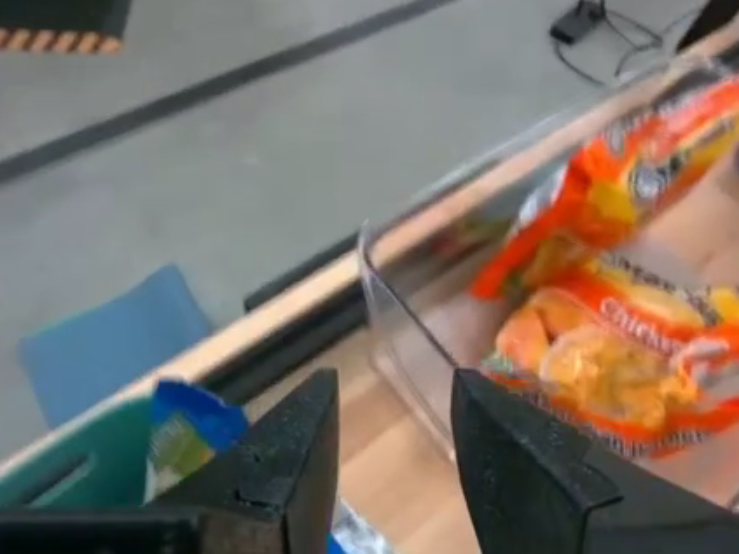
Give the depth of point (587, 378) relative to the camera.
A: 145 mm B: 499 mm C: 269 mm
C
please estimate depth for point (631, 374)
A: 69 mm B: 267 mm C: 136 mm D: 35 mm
B
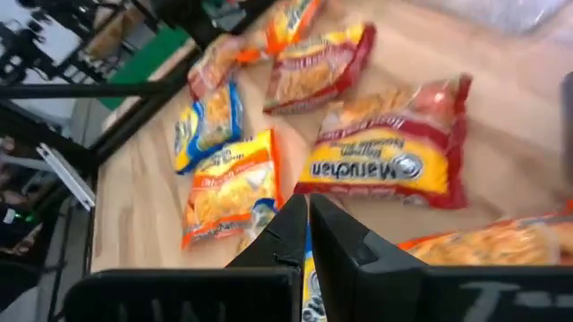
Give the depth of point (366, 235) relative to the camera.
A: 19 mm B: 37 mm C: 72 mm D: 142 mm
C
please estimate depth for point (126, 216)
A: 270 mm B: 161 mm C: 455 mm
C
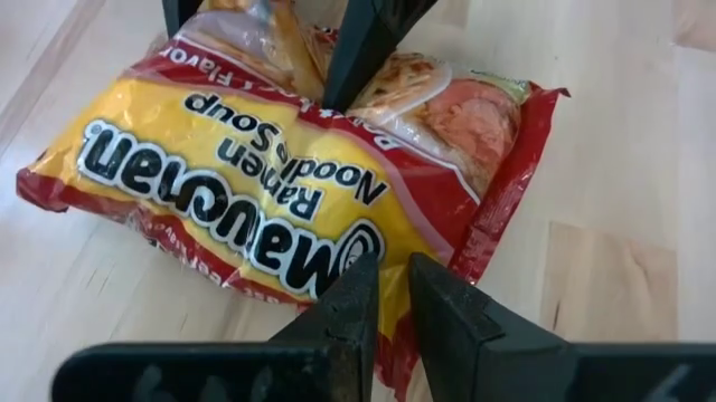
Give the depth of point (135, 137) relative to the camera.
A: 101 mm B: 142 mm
A
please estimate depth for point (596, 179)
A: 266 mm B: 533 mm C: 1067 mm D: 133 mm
D
